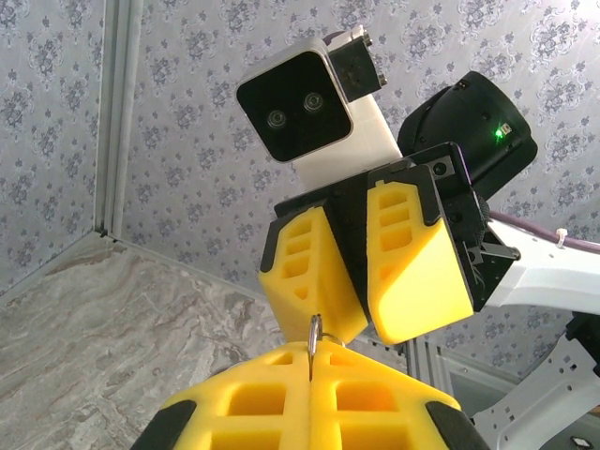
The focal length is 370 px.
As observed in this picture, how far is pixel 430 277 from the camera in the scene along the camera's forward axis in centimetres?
11.0

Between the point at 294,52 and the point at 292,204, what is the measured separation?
2.69 inches

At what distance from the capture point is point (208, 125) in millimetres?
692

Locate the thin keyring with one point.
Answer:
(314, 333)

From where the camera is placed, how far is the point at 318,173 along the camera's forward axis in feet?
0.621

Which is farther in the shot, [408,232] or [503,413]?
[503,413]

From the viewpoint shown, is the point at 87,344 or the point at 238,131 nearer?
the point at 87,344

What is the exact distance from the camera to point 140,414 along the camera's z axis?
0.511m

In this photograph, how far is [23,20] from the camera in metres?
0.465

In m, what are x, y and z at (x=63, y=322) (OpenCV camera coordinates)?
(-0.388, 0.157, 0.585)

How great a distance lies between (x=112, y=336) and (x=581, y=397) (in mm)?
647

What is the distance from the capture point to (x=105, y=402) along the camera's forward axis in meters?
0.509

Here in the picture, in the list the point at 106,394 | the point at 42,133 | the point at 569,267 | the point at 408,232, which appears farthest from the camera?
the point at 42,133

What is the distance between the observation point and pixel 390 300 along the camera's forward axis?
104 mm

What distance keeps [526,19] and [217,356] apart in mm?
714

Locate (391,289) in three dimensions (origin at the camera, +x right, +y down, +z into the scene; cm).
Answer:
(2.5, 1.8, 10.4)

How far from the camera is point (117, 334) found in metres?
0.601

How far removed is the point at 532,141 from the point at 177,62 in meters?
0.605
